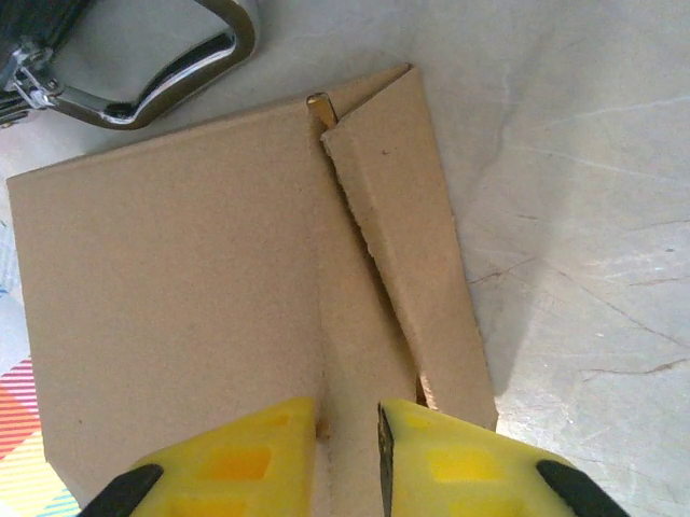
What depth does the camera see the lid at (347, 431) at? Approximately 100 mm.
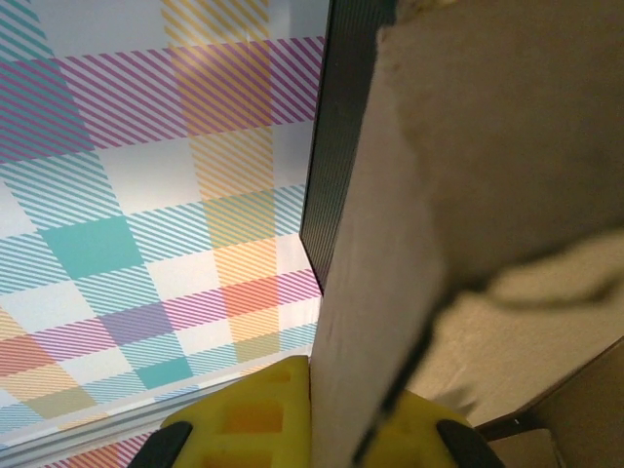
What depth does the camera see the point at (131, 293) at? Approximately 526 mm.
